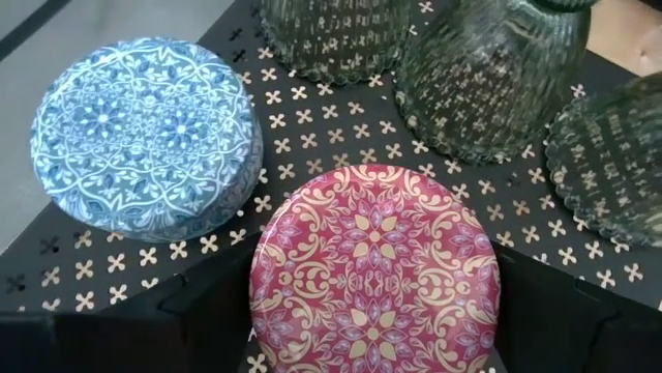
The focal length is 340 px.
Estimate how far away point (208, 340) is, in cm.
6.7
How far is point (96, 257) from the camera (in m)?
0.121
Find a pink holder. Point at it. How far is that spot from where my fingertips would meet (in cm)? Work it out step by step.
Where the fingertips would meet: pixel (365, 248), depth ≈ 11.0 cm
Pink holder: pixel (375, 286), depth ≈ 8.0 cm
Ahead = object depth - fingertip depth = 8.0 - 11.0 = -3.0 cm
Right of the fingertips ≈ 0.0 cm
Down from the fingertips ≈ 0.4 cm
Total distance = sqrt(ahead^2 + right^2 + down^2) = sqrt((-3.0)^2 + 0.0^2 + 0.4^2) = 3.0 cm
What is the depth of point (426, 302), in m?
0.079
